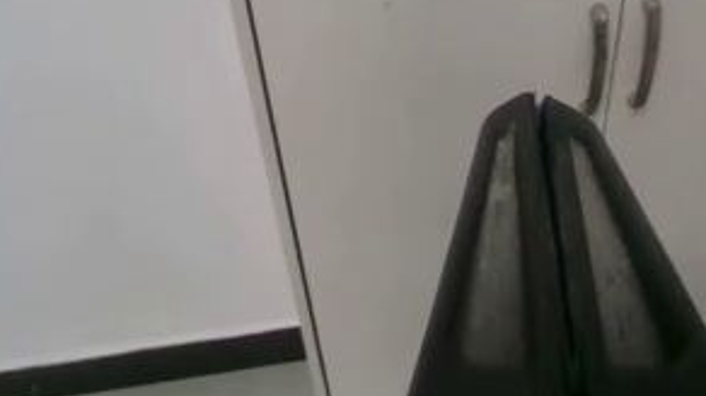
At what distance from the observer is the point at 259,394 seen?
110.5cm

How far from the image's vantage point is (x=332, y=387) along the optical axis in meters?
0.716

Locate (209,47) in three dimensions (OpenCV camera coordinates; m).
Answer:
(-0.138, -0.150, 0.804)

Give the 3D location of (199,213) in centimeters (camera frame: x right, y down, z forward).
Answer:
(-17.2, 1.7, 95.4)

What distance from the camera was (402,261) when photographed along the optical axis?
622 millimetres

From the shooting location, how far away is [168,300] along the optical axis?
1051 mm

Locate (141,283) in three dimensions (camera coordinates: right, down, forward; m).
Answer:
(-0.252, 0.103, 1.024)

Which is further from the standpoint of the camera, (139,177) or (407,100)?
(139,177)

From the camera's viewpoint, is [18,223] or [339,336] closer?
[339,336]

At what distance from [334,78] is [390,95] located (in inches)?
1.54

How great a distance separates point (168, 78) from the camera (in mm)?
825

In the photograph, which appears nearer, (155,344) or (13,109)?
(13,109)

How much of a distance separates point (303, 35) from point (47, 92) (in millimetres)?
446

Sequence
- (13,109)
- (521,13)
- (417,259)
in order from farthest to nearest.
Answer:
(13,109), (417,259), (521,13)

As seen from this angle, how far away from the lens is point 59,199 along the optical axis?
922 mm

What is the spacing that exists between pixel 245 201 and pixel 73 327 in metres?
0.297

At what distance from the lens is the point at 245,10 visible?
452 mm

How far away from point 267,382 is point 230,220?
0.269 meters

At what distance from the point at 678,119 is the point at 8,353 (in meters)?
0.886

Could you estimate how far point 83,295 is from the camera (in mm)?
1027

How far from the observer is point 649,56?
0.508 metres

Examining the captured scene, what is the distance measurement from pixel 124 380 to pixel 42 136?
1.318ft

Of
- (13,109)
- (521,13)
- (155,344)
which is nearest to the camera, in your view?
(521,13)
